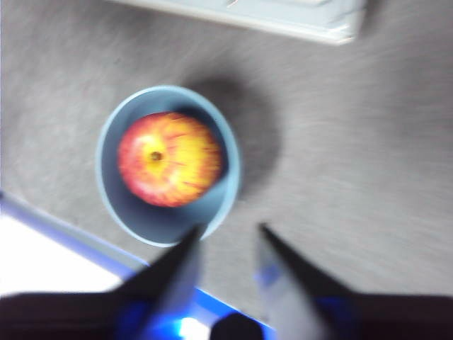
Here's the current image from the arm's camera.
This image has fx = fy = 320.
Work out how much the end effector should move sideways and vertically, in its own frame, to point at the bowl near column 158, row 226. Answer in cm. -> 6.0 centimeters to the left and 6.7 centimeters down.
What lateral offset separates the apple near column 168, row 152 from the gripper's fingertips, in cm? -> 4.5 centimeters to the left.
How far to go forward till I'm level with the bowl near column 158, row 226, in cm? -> 11.3 centimeters.
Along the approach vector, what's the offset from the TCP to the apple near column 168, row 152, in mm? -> 100 millimeters.
